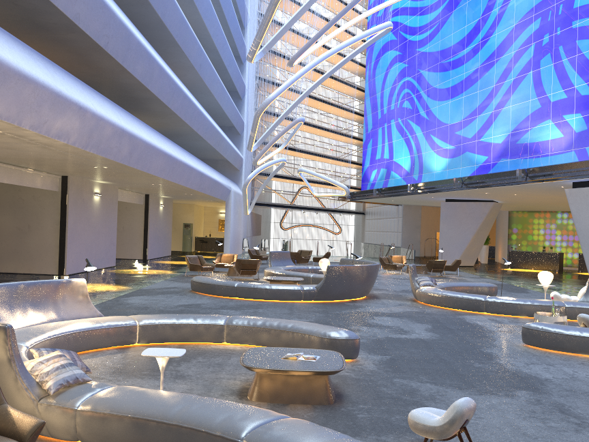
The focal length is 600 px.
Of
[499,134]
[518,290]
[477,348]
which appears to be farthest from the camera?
[499,134]

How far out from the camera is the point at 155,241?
3277 cm

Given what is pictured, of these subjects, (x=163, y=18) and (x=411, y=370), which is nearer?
(x=411, y=370)

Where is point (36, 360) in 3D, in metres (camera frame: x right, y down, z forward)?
(-2.24, 1.21, 5.17)

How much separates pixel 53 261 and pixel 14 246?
4.79 ft

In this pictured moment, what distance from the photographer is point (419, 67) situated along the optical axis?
125ft

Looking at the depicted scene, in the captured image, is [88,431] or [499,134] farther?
[499,134]

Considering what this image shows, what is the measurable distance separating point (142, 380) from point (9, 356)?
2361 millimetres

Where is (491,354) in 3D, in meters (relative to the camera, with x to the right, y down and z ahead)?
(3.14, 2.12, 9.65)

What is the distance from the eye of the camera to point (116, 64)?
18.5 m

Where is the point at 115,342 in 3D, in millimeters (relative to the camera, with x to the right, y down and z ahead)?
(-2640, 1785, 8825)

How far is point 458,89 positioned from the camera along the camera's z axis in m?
33.5

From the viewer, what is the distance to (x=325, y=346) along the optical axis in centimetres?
863

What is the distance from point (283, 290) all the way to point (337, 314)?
2.20 m

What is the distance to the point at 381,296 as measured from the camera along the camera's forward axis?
17.8 meters

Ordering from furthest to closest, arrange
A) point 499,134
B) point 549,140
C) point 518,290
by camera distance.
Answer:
point 499,134
point 549,140
point 518,290

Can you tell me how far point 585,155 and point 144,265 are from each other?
19.0 metres

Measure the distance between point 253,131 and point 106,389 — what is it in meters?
26.1

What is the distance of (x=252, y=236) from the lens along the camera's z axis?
5239 cm

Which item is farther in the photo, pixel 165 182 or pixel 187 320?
pixel 165 182

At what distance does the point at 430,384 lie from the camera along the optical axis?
297 inches

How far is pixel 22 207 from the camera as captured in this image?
20658 millimetres

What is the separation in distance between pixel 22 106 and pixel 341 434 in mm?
8283
